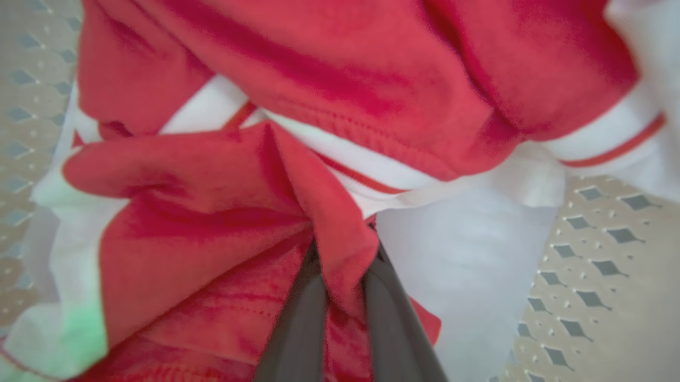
Work out whether the spot at pixel (488, 255) or the spot at pixel (585, 239) is the more distant one. spot at pixel (488, 255)
I'm checking: the spot at pixel (419, 261) further than 20cm from the camera? Answer yes or no. No.
How far away from the viewer does the spot at pixel (425, 251) sit? [cm] Digits only. 12.4
what is distance between the spot at pixel (585, 239) and the spot at pixel (496, 303)
[cm] Digits only. 4.6
